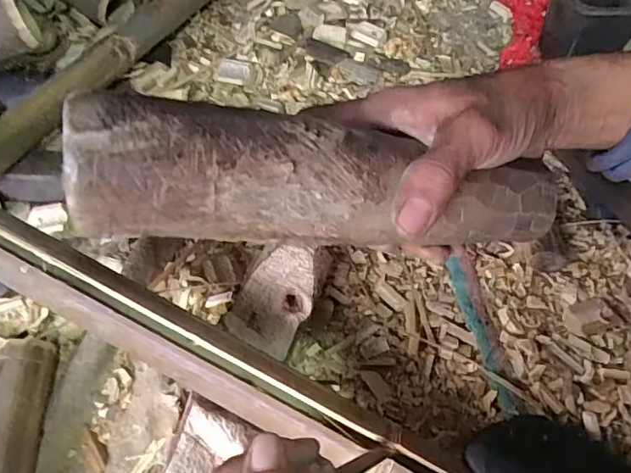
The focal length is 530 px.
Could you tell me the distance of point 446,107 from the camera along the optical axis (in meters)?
0.28

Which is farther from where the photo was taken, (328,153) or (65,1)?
(65,1)

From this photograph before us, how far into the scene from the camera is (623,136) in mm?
318

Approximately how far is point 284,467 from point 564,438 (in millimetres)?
344

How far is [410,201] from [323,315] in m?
0.33

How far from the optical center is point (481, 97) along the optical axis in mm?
276

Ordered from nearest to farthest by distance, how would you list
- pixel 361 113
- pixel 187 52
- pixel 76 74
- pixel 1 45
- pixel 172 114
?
pixel 172 114
pixel 361 113
pixel 1 45
pixel 76 74
pixel 187 52

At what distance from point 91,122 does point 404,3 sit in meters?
0.74

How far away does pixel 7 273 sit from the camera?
447 mm

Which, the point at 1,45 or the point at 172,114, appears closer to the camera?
the point at 172,114

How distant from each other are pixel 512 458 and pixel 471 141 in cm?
31.5

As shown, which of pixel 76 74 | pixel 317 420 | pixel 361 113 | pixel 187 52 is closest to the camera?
pixel 361 113

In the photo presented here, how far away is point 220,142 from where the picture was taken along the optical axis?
24.2 cm

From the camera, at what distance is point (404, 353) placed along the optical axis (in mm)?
551

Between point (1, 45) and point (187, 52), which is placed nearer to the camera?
point (1, 45)

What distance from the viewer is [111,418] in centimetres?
51.2

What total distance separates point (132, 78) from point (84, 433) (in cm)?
44.7

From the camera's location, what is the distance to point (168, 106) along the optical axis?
0.798 ft

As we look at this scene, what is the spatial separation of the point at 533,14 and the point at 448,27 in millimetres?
135

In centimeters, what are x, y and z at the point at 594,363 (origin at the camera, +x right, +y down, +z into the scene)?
(29.1, 13.2, 54.2)

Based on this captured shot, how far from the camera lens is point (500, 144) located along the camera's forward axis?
0.878 ft

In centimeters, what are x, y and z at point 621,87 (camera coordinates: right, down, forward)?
(17.8, -8.7, 30.2)

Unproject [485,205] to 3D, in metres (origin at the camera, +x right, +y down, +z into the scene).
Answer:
(0.092, -0.017, 0.284)
